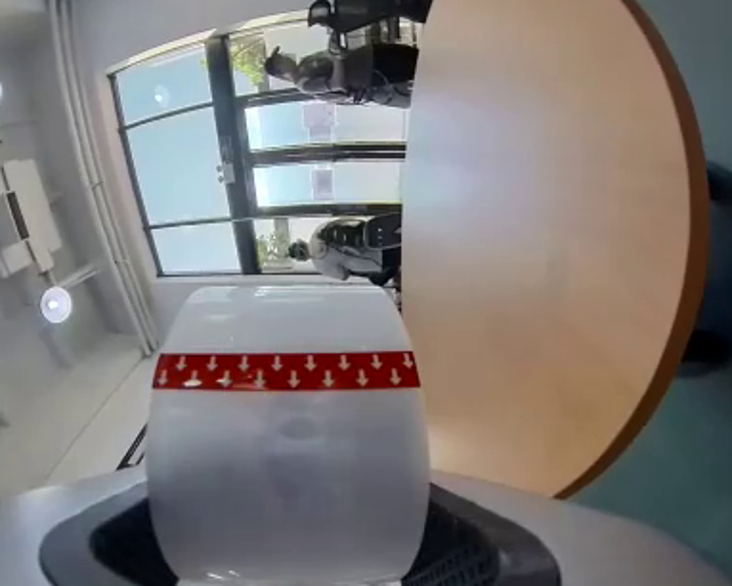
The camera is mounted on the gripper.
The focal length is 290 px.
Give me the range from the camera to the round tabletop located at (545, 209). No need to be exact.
Estimated at 0.3 metres.

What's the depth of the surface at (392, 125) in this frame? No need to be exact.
Close to 3.5 metres.

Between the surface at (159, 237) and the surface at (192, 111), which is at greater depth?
The more distant is the surface at (159, 237).

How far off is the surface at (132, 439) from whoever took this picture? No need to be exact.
It's 2.8 metres away.

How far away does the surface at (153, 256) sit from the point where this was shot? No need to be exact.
About 4.1 metres from the camera.

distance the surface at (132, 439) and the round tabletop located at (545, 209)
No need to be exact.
~4.6 metres

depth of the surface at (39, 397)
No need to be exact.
Looks like 2.6 metres.

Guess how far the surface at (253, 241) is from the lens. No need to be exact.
I'd say 4.1 metres.

